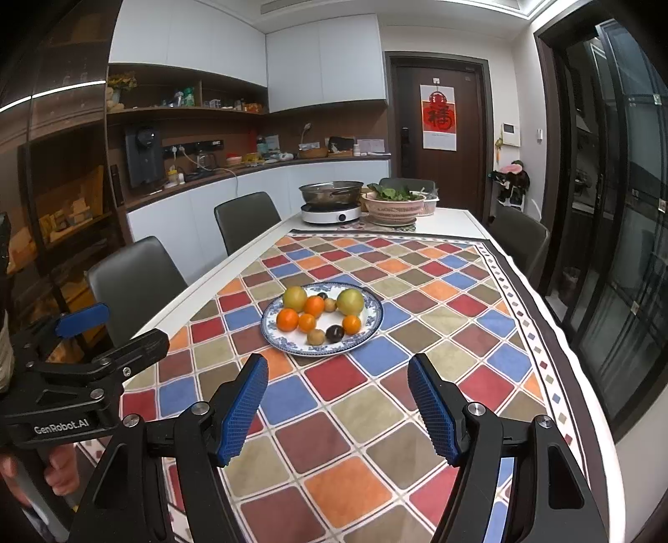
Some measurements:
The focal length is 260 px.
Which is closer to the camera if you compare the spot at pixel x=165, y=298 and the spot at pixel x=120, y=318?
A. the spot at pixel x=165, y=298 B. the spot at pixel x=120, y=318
B. the spot at pixel x=120, y=318
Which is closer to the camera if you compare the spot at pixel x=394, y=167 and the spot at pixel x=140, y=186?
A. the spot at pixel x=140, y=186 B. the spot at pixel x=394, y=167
A. the spot at pixel x=140, y=186
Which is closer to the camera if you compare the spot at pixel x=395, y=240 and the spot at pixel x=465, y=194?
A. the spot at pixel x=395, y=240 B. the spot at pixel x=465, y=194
A. the spot at pixel x=395, y=240
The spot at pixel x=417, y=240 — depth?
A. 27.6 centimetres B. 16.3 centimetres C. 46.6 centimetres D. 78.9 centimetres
D. 78.9 centimetres
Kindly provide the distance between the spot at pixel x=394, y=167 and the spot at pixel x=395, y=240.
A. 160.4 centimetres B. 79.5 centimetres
A. 160.4 centimetres
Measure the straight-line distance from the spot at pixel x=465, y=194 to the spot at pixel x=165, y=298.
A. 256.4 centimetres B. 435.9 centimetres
A. 256.4 centimetres
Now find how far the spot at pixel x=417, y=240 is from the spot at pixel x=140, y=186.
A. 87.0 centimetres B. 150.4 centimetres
B. 150.4 centimetres
